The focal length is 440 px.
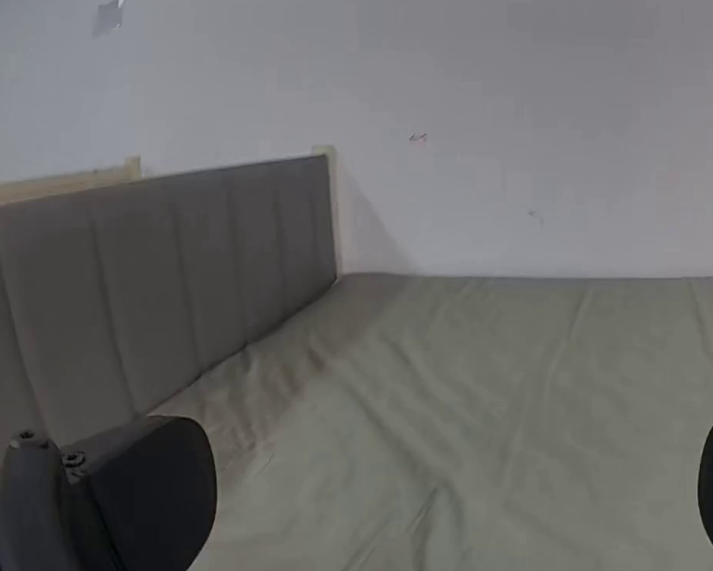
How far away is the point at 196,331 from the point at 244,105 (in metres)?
0.887

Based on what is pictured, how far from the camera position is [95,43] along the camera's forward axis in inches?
62.88

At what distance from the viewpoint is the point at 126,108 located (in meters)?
1.602

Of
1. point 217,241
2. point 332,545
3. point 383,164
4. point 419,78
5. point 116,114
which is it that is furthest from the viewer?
point 116,114

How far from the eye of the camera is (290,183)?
1044mm

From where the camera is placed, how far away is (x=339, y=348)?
867 millimetres

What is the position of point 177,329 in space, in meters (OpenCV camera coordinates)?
(-0.312, 0.084, 0.741)

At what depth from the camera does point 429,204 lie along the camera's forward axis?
1.217 meters

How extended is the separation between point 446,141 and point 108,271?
2.954 feet

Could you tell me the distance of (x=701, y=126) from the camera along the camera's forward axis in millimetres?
841

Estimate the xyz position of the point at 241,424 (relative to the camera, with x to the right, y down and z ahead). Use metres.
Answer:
(-0.177, 0.210, 0.644)

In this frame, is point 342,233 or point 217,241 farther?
point 342,233

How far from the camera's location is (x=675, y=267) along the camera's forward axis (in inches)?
38.99

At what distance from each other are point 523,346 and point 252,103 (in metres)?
1.117

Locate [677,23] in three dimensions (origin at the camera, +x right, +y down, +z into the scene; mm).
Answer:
(808, -660, 773)

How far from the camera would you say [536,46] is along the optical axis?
0.955 m

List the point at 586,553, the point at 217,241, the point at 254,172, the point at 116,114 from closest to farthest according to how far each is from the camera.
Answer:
the point at 586,553
the point at 217,241
the point at 254,172
the point at 116,114

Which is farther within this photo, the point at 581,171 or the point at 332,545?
the point at 581,171

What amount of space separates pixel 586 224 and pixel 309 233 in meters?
0.740

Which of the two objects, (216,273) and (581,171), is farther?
(581,171)

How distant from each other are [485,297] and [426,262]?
0.926ft

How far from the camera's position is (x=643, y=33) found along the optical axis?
0.825 meters

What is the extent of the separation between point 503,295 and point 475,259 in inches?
8.26
